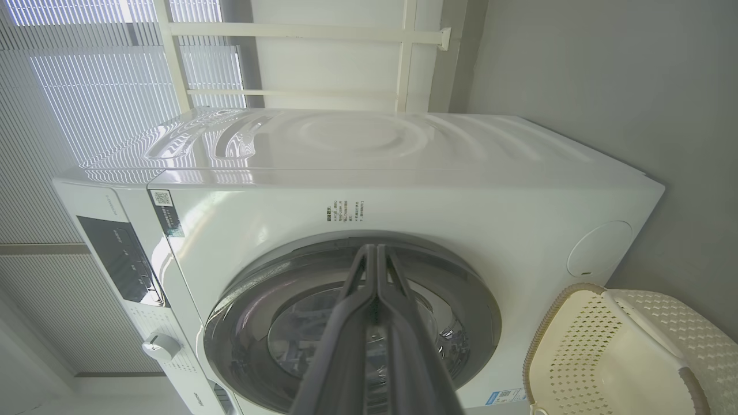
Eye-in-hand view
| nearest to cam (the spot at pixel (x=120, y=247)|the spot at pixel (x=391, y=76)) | The spot at pixel (x=120, y=247). |
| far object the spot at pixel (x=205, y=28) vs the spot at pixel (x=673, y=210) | The spot at pixel (x=205, y=28). |
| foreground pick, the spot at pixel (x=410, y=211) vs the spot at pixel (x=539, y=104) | The spot at pixel (x=410, y=211). |
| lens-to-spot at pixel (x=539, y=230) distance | 40.7 cm. |
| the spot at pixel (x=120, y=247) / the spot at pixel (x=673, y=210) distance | 80.2 cm. |
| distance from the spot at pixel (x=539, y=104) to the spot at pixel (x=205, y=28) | 116.6 cm. |
